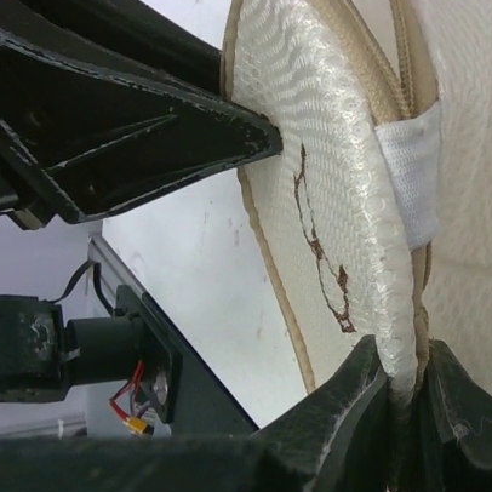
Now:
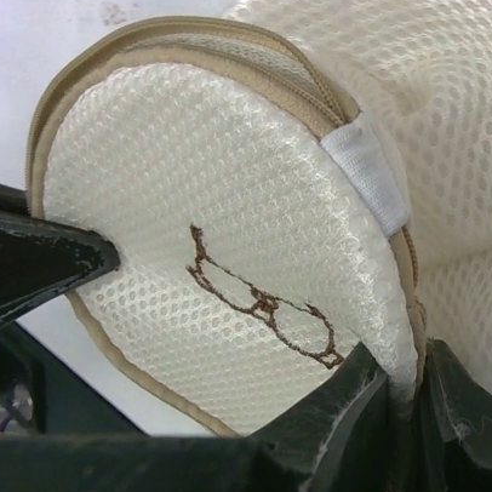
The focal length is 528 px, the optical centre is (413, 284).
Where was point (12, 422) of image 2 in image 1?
[149, 407]
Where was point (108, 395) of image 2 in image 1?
[226, 385]
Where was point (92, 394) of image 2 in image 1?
[214, 383]
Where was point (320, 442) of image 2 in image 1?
on the gripper
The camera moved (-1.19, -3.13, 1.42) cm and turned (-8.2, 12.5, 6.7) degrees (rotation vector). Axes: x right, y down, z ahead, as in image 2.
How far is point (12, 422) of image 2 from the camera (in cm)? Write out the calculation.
In image 1: (149, 407)
Lens distortion: too large to triangulate
Depth ≈ 42.7 cm
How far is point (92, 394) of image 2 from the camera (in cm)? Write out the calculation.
In image 1: (214, 383)
Lens distortion: small
With the camera's turn undone = (214, 383) rotated by (8.2, -12.5, -6.7) degrees = (85, 345)
Shift in y = 345 - 394 = -49 px
Pixels from centre = 345 - 284 = 61 px
Depth = (focal length × move down - pixels from centre × move ahead) / shift = (528 × (-3.13) - 61 × 1.42) / (-49) = (-1652.64 - 86.62) / (-49) = -1739.26 / (-49) = 35.5 cm
